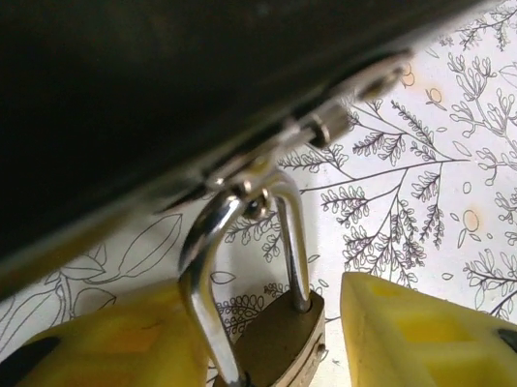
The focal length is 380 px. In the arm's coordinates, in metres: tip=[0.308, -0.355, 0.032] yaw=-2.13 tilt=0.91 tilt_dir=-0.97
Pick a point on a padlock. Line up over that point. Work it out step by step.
Padlock: at (282, 348)
Going straight down, the gripper lands at: (255, 293)
Gap right in the picture ~ -0.001 m
Gap up in the picture ~ -0.011 m
Picture right, in the arm's axes = (cos(yaw), sin(yaw)) = (cos(-2.13), sin(-2.13)) = (-0.531, -0.848)
Picture up, in the arm's axes = (-sin(yaw), cos(yaw)) = (0.848, -0.531)
Move = gap right * picture right + gap up * picture up = -0.001 * (-0.531, -0.848) + (-0.011) * (0.848, -0.531) = (-0.009, 0.007) m
Target = tip + move = (0.308, -0.355) + (-0.009, 0.007) = (0.299, -0.348) m
Distance to move = sqrt((-0.009)**2 + 0.007**2) = 0.011 m
Already lined up (within 0.02 m)? 0.011 < 0.02, so yes
